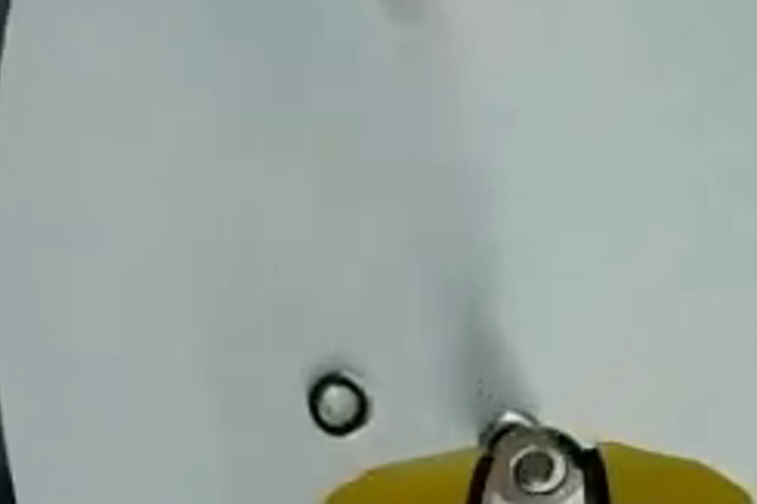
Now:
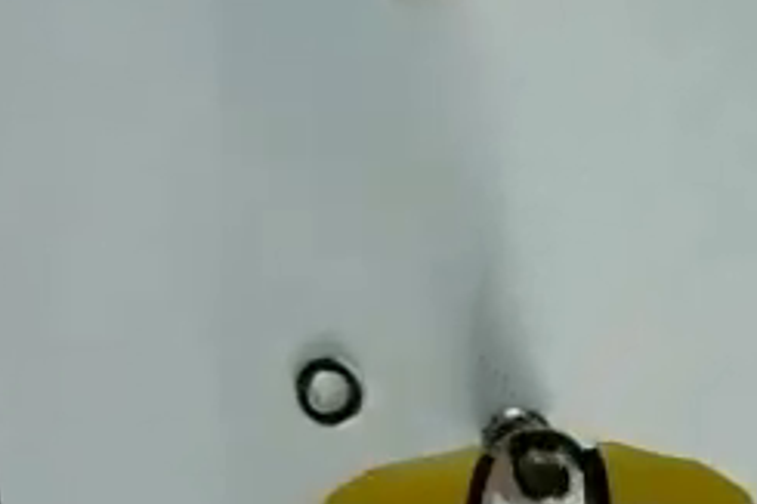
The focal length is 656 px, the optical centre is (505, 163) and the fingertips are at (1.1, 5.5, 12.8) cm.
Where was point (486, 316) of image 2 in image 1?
[483, 331]
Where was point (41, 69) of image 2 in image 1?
[56, 98]
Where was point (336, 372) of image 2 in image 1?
[345, 387]
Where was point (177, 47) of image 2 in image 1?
[187, 79]
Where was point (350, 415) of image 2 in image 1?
[359, 426]
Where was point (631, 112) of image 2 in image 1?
[617, 140]
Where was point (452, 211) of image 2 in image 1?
[450, 234]
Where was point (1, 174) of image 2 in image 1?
[18, 198]
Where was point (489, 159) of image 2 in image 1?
[484, 185]
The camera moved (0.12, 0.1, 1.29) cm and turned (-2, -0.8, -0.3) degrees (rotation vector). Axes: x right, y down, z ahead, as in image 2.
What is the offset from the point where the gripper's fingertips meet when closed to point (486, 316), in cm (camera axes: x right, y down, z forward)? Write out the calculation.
Same point in image 1: (483, 331)
Lens distortion: small
With the camera's turn undone = (483, 331) rotated by (2, 0.8, 0.3) degrees = (491, 307)
Parallax in y = 307 - 316 = -9 px, too small to triangulate
Depth by eye: about 17.8 cm
Right of the camera = (x - centre x) * depth / focal length = (486 - 505) * 17.8 / 656 = -0.5 cm
Down from the camera = (y - centre y) * depth / focal length = (316 - 163) * 17.8 / 656 = 4.2 cm
Offset = (right, down, depth) - fingertips = (-0.5, 4.2, 17.8) - (1.1, 5.5, 12.8) = (-1.6, -1.3, 5.0) cm
Between the fingers? no
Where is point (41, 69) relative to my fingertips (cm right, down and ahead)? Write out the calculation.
Same point in image 1: (56, 98)
Lens distortion: too large to triangulate
Depth by eye: about 19.6 cm
Right of the camera: about -17.2 cm
Down from the camera: about -3.5 cm
Offset = (right, down, depth) - fingertips = (-17.2, -3.5, 19.6) - (1.1, 5.5, 12.8) = (-18.3, -9.0, 6.8) cm
Between the fingers? no
